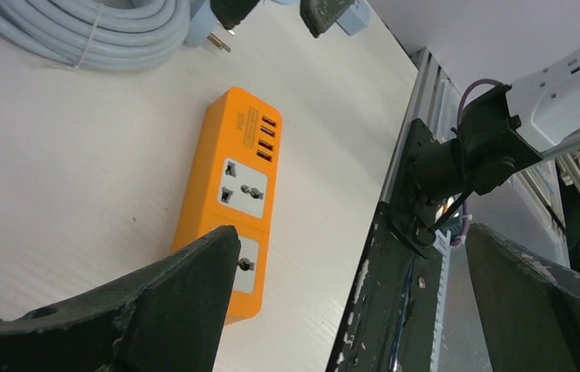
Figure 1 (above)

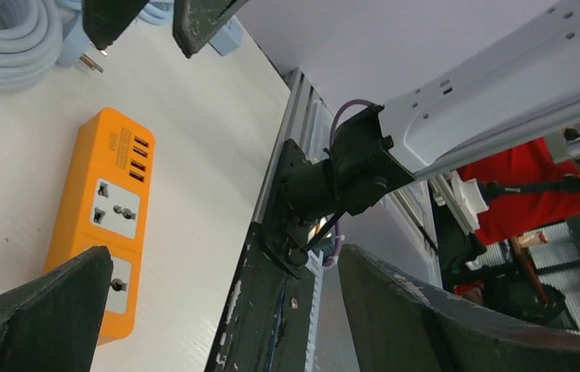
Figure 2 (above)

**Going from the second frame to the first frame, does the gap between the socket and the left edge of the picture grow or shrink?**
Grow.

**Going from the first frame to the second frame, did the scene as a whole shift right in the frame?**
No.

